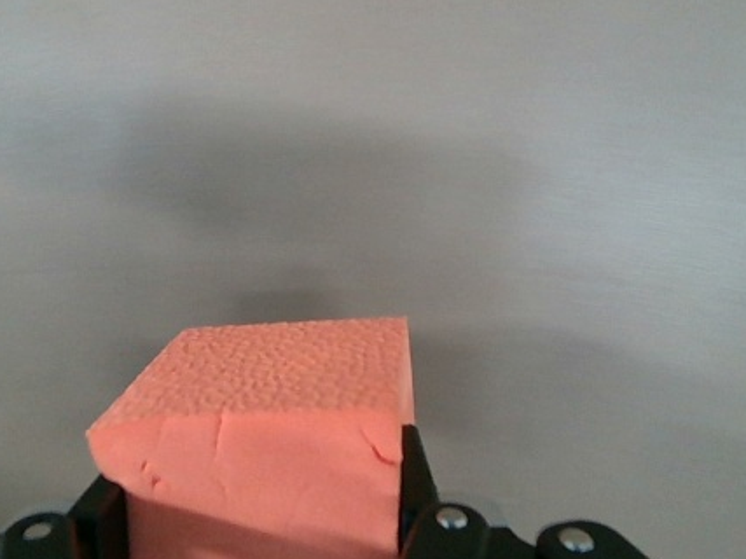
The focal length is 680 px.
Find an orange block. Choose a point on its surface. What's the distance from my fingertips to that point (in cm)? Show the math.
Where the fingertips would meet: pixel (274, 455), depth ~ 16.4 cm
Orange block: pixel (250, 446), depth ~ 12.3 cm
Forward = object depth - fingertip depth = 12.3 - 16.4 = -4.1 cm
Right of the fingertips ~ -0.2 cm
Down from the fingertips ~ -1.7 cm
Distance = sqrt(forward**2 + right**2 + down**2) = sqrt((-4.1)**2 + (-0.2)**2 + (-1.7)**2) = 4.4 cm
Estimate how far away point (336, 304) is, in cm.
24.3
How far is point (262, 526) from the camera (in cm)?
12.4
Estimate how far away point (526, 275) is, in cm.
22.9
